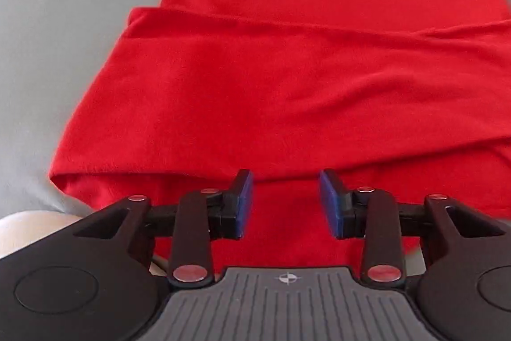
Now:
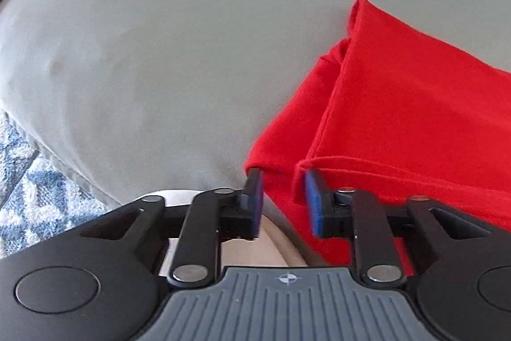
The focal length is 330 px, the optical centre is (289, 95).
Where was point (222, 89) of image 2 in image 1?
[41, 112]
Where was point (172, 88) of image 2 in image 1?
[4, 128]
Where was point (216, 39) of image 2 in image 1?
[37, 67]
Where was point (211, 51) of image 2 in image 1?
[33, 80]
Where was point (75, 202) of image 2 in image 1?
hidden
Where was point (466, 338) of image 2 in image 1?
on the gripper
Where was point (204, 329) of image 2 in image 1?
on the gripper
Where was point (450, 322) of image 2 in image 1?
on the gripper
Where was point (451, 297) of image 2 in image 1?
on the gripper
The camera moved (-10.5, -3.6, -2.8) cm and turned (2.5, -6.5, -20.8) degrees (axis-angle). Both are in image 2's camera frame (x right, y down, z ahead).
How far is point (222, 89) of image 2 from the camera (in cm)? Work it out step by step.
Same point in image 1: (41, 112)
Lens distortion: too large to triangulate
Depth by eye ≈ 23.9 cm
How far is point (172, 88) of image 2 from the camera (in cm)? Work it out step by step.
Same point in image 1: (4, 128)
Lens distortion: too large to triangulate
Depth by eye ≈ 22.9 cm
